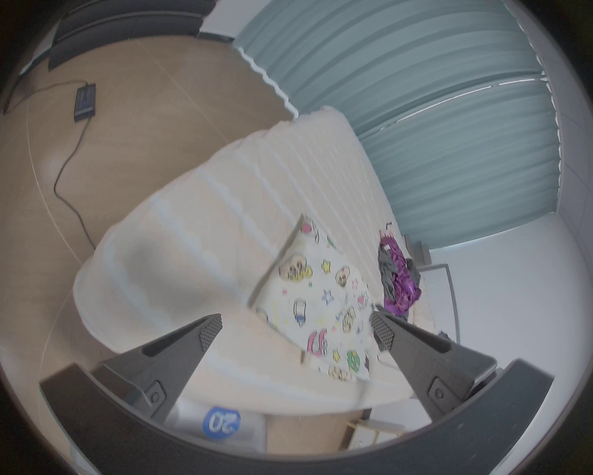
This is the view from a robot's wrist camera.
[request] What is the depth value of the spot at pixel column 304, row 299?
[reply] around 212 mm
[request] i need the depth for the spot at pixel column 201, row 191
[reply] around 176 mm
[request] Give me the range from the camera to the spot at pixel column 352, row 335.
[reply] around 273 mm
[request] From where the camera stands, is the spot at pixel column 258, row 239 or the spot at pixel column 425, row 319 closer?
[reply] the spot at pixel column 258, row 239
